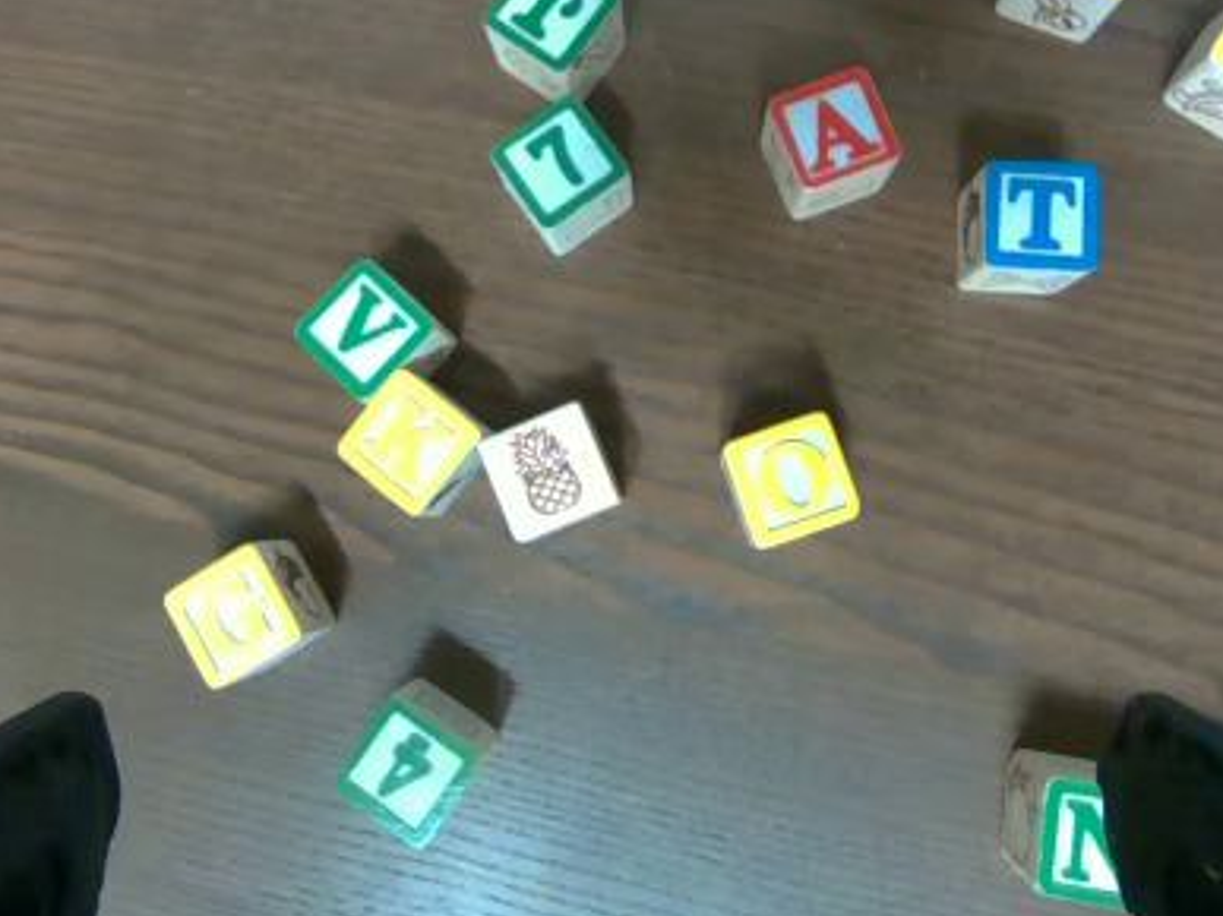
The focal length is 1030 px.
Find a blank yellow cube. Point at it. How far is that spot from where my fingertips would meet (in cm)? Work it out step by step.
Where the fingertips would meet: at (588, 756), depth ≈ 9.5 cm
Blank yellow cube: at (251, 611), depth ≈ 28.0 cm
Forward = object depth - fingertip depth = 28.0 - 9.5 = 18.5 cm
Right of the fingertips ≈ -9.4 cm
Down from the fingertips ≈ 2.6 cm
Distance = √(forward² + right² + down²) = √(18.5² + (-9.4)² + 2.6²) = 20.9 cm
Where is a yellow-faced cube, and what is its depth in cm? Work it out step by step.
Pixel: (785, 465)
Opposite edges: (734, 499), (845, 462)
Apparent span = √((845 - 734)² + (499 - 462)²) = 117 px
Actual span ≈ 3.1 cm
Depth = focal length · actual span / apparent span = 1030 · 3.1 / 117 = 27.3 cm
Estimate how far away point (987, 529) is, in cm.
29.8
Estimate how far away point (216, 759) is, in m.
0.307
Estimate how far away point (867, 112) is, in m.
0.284
